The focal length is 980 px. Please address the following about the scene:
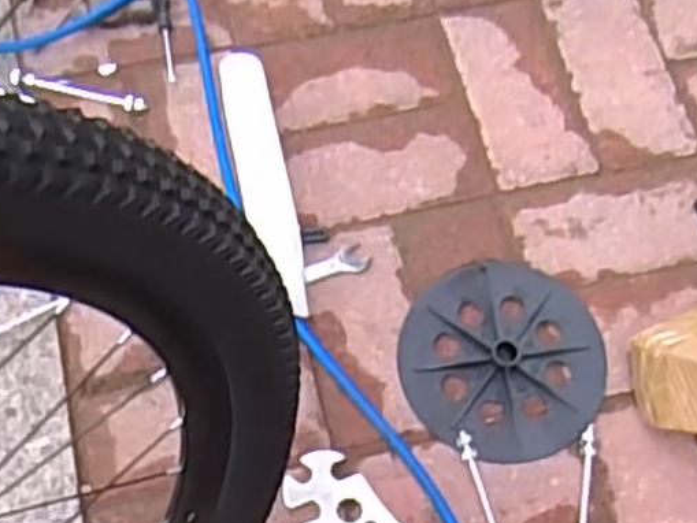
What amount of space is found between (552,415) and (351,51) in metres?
0.40

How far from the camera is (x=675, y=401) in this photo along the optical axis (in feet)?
2.45

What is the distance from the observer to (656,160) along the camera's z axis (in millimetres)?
909

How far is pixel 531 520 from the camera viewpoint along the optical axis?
2.500 feet

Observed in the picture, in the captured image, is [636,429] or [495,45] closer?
[636,429]

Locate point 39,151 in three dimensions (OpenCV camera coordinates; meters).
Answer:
(-0.111, -0.040, 0.353)

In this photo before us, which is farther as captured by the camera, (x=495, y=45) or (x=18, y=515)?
(x=495, y=45)

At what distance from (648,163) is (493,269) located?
190 mm

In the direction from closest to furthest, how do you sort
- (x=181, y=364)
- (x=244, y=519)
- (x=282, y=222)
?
(x=181, y=364) → (x=244, y=519) → (x=282, y=222)

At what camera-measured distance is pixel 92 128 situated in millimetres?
382

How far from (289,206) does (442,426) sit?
0.739 ft

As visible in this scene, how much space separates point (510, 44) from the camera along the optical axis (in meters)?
0.95

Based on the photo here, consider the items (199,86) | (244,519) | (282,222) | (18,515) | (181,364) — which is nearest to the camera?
(181,364)

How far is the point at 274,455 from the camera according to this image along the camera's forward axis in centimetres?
60.1

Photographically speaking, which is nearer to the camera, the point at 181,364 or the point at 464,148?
the point at 181,364

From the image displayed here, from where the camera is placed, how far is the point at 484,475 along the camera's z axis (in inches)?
30.32

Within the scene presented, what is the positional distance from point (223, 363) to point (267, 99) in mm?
413

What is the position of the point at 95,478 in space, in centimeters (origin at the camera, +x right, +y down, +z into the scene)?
(-20.0, 17.1, 76.6)

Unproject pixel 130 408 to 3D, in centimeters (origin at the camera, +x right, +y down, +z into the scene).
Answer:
(-17.5, 11.8, 78.4)

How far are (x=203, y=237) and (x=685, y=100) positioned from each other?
0.65 m

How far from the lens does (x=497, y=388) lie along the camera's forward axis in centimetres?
80.2

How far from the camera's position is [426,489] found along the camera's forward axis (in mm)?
769

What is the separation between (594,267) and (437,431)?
207 millimetres
